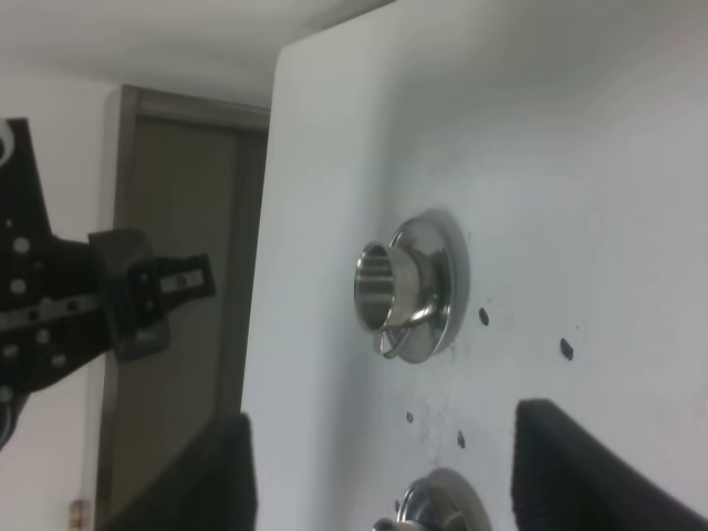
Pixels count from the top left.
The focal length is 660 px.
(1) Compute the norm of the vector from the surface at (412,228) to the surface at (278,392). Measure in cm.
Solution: 30.6cm
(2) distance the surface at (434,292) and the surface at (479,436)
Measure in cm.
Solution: 8.7cm
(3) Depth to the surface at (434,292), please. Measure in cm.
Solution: 40.1cm
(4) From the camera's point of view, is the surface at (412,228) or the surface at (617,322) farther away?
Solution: the surface at (412,228)
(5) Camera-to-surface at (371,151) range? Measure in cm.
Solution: 53.7cm
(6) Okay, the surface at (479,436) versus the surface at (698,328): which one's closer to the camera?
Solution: the surface at (698,328)
